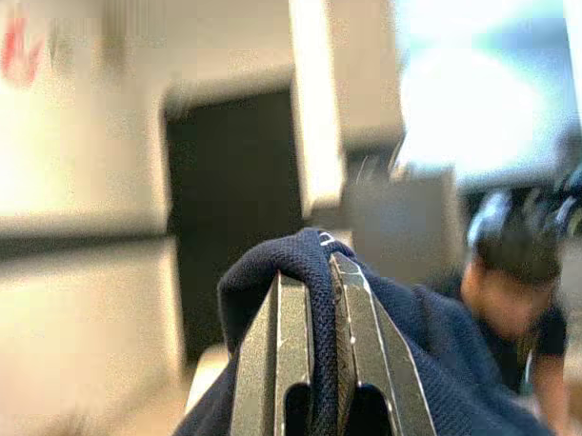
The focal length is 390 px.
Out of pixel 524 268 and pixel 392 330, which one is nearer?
pixel 392 330

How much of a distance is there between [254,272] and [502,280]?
93.0 centimetres

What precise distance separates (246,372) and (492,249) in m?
0.945

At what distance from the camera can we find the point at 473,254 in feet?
3.107

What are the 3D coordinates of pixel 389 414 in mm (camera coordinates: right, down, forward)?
(16, 32, 64)

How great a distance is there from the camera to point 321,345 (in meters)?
0.079

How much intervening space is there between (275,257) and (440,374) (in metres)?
0.047

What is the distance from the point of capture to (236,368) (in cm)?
7.3

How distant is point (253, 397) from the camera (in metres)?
0.064

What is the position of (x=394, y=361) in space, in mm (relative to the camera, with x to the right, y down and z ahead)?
(19, 27, 72)

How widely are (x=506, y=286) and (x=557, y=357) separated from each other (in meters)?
0.342

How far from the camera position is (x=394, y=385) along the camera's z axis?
0.068 m

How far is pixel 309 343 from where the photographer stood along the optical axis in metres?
0.073

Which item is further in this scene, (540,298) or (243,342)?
(540,298)

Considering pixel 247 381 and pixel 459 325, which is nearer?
pixel 247 381

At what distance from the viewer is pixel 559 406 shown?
3.364 ft

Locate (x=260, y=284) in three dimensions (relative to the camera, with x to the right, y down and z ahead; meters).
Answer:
(-0.008, 0.018, 0.106)

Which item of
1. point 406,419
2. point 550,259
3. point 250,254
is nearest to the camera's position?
point 406,419

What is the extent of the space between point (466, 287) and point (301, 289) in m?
1.028

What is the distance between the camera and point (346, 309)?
0.269 ft

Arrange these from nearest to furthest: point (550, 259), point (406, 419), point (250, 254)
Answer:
point (406, 419) < point (250, 254) < point (550, 259)

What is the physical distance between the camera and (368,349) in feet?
0.239

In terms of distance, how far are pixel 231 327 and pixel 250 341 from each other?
46mm
